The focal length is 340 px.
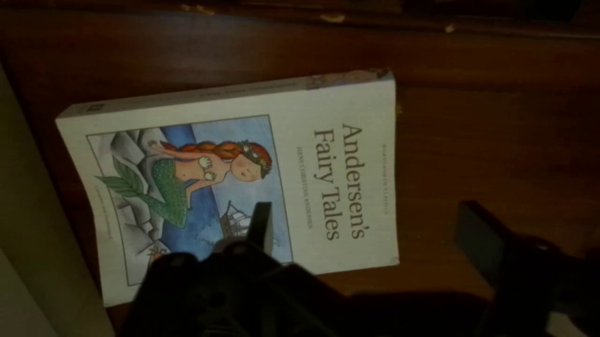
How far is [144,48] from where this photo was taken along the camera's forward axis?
20.4cm

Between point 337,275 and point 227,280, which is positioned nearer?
point 227,280

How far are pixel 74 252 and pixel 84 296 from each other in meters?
0.049

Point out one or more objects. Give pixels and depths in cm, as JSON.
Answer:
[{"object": "paperback book", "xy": [244, 187], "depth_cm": 22.0}, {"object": "dark wooden nightstand", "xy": [492, 140], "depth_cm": 23.2}]

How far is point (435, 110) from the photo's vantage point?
0.222 metres

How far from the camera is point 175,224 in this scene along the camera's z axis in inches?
9.04

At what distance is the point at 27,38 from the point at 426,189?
272 millimetres

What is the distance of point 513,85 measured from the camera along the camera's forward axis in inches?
8.36

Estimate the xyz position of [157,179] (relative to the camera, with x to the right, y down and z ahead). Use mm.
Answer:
(-92, 5, 218)

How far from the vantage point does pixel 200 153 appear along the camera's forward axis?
0.211 m

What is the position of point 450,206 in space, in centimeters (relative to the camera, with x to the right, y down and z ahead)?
(11.2, 2.7, 26.1)

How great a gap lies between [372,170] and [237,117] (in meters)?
0.088

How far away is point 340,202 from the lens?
224mm

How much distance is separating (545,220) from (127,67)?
315 millimetres

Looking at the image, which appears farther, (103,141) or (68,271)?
(68,271)

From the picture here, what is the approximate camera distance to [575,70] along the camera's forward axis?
20.7cm

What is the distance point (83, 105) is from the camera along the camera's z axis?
0.217 m

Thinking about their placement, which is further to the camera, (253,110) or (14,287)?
(14,287)
